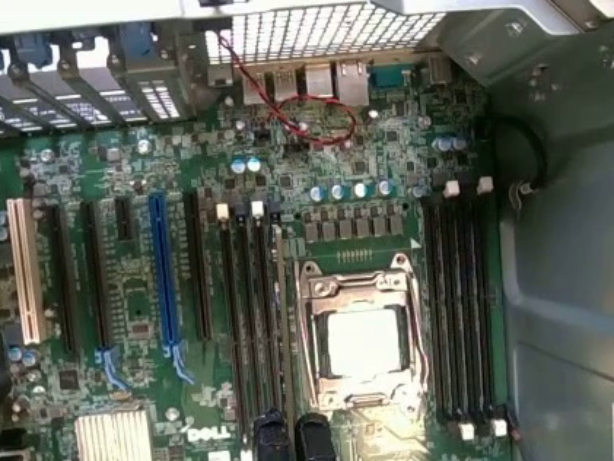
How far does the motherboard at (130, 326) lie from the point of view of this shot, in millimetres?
The camera is 339 mm from the motherboard at (130, 326).
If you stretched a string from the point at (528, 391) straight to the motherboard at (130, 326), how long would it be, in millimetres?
Around 241 mm.
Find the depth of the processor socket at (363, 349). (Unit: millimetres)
Roughly 350 mm from the viewpoint.
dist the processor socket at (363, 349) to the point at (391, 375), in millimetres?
Roughly 24 mm in a straight line.
